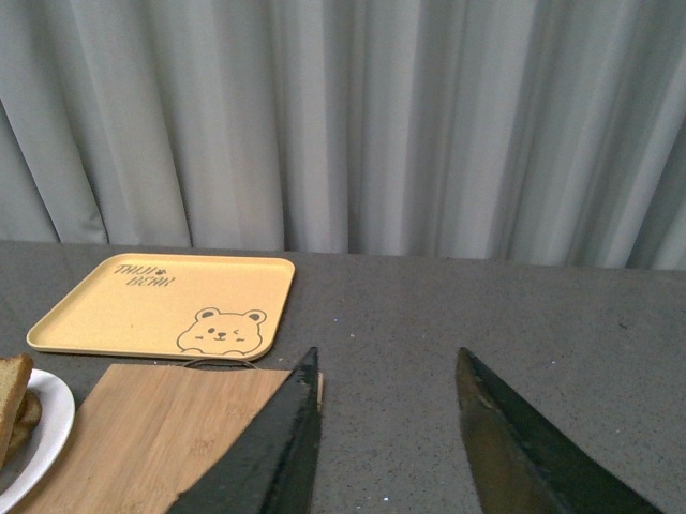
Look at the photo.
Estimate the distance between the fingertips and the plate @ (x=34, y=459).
It's 0.421 m.
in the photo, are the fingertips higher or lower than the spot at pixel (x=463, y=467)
The fingertips are higher in the photo.
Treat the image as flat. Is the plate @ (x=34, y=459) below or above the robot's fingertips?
The plate @ (x=34, y=459) appears below the robot's fingertips in the image.
